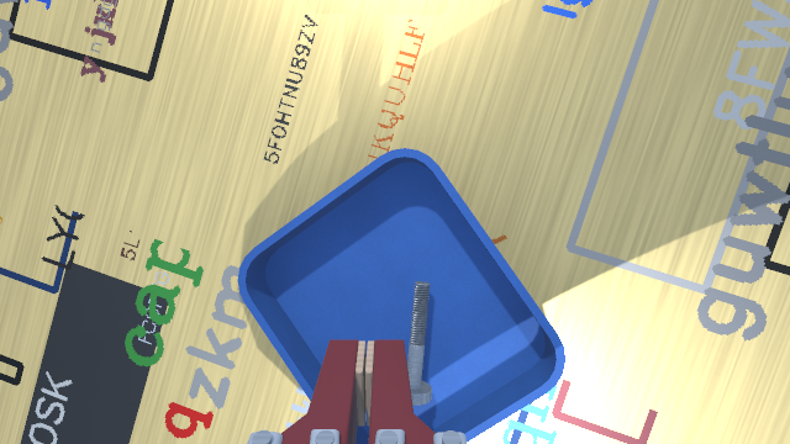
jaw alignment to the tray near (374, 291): right: 0.0 inches, up: 0.3 inches
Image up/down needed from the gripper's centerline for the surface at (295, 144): up
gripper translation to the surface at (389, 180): right: 0.3 inches, up: 1.9 inches, forward: 2.0 inches
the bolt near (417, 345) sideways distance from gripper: right: 0.7 inches
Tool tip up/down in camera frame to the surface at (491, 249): up
